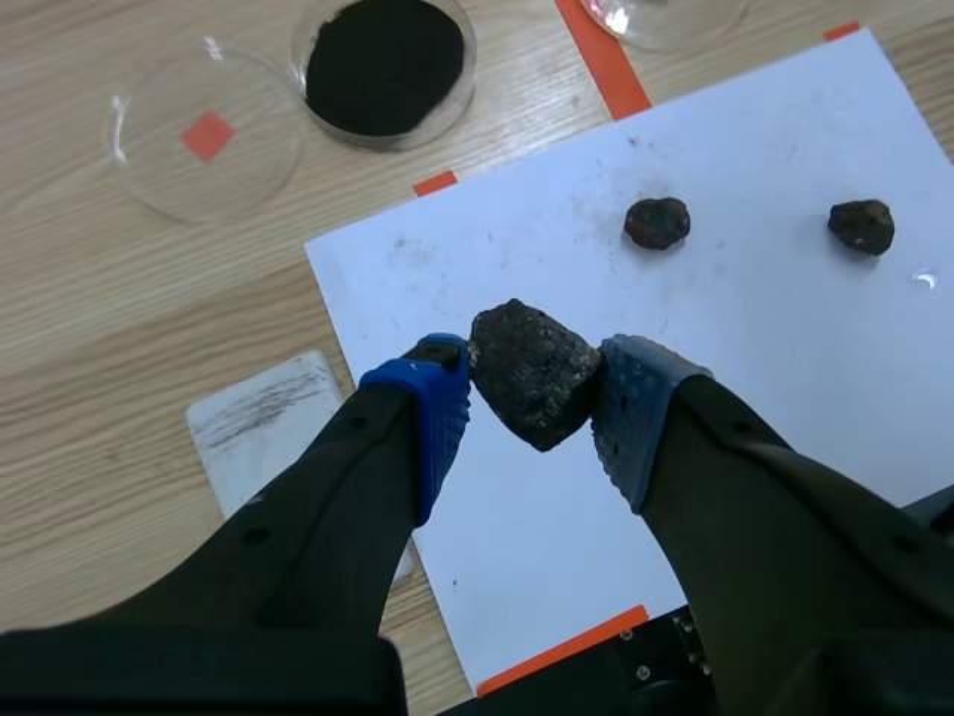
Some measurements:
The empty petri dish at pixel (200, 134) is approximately 9cm in width.
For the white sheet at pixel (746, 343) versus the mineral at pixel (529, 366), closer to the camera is the mineral.
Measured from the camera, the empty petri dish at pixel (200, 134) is 28cm away.
